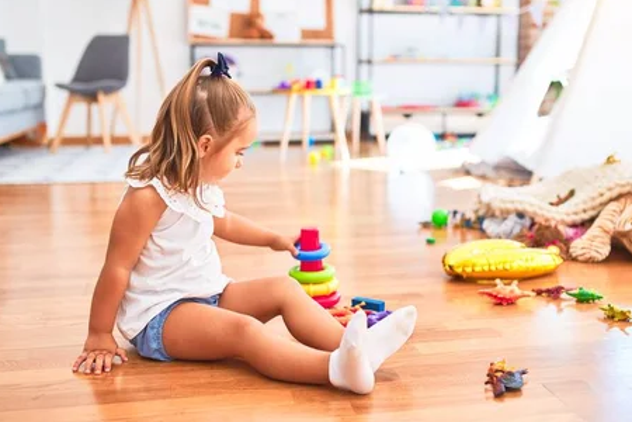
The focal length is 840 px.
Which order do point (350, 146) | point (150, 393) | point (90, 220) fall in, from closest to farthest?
point (150, 393), point (90, 220), point (350, 146)

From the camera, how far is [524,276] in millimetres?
1928

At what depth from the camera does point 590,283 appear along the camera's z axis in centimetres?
190

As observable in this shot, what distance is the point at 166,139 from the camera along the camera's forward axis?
134cm

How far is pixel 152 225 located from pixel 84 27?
4366mm

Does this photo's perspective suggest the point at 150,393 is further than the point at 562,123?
No

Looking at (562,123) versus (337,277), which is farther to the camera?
(562,123)

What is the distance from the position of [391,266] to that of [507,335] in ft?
1.91

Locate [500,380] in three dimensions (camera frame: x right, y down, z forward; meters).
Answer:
(0.28, 0.26, 1.27)

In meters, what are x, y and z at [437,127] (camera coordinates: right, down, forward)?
(0.79, -0.54, 5.48)

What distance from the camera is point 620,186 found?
2.15 m

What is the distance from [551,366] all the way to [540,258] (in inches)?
23.6

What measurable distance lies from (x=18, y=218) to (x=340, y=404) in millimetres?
1907

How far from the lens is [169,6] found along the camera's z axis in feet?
17.8

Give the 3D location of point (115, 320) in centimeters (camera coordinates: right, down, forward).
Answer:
(-34, 19, 144)

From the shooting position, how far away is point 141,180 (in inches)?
52.8

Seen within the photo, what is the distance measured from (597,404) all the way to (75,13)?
15.8ft

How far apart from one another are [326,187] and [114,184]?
91 centimetres

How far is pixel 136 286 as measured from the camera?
1.38m

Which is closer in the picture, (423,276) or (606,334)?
(606,334)

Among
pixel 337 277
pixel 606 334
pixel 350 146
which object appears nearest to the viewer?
pixel 606 334

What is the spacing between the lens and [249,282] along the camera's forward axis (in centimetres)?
146

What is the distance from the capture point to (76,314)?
67.4 inches
